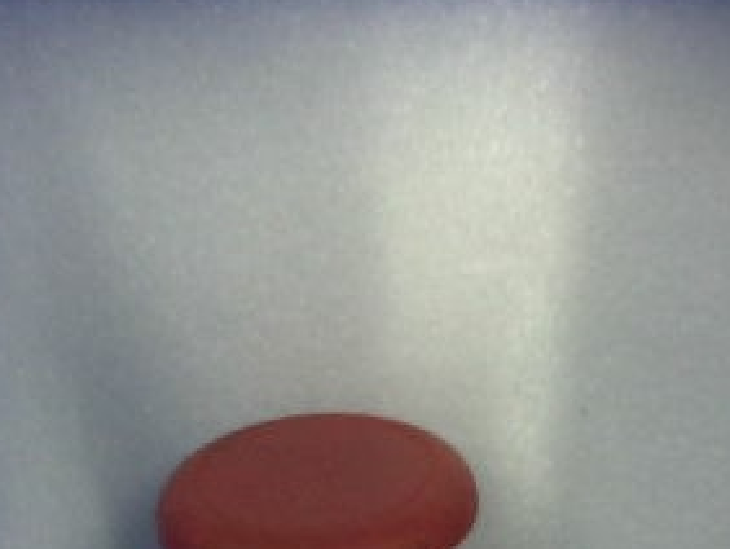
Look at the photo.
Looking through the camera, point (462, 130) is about 0.155 meters away.
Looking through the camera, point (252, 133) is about 0.154 meters away.
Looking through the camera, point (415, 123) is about 0.154 meters away.
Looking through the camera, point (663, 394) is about 0.163 meters away.
